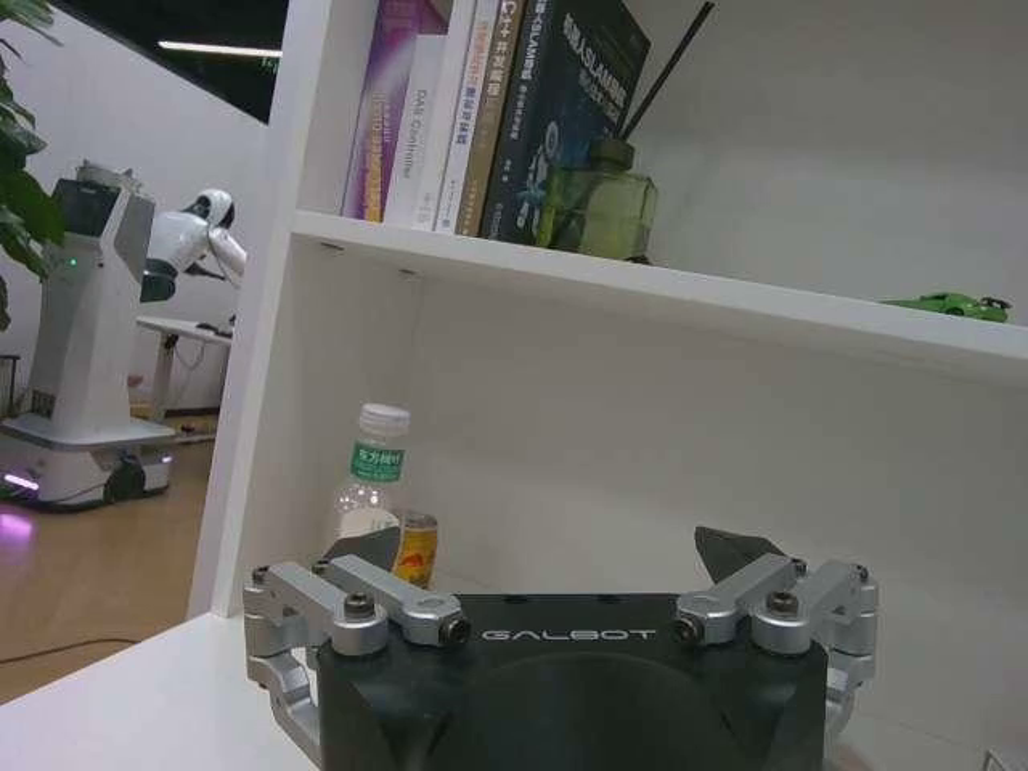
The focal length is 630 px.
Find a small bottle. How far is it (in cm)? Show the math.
Pixel: (601, 208)
Edges: (547, 187), (654, 205)
Size in pixels = √((654 - 547)² + (205 - 187)²) = 109 px
Physical size ≈ 9.3 cm
Distance from the camera = focal length × physical size / size in pixels = 630 × 9.3 / 109 = 53.8 cm
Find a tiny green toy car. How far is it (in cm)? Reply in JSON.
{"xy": [987, 309], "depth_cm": 39.7}
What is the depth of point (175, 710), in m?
0.40
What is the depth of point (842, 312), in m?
0.38
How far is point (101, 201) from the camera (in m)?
2.37
